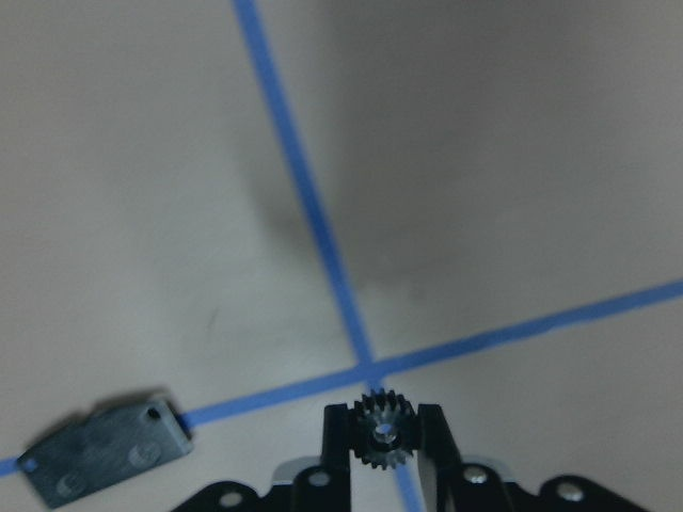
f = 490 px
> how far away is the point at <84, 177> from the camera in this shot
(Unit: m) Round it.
It's about 0.24 m away.
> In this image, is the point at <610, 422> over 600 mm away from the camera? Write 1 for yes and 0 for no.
0
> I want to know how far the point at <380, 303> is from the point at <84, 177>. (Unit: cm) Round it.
~16 cm
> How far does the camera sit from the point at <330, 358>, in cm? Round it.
Close to 26 cm.
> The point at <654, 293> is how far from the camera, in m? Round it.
0.26 m from the camera.
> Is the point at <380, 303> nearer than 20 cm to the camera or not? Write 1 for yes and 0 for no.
0
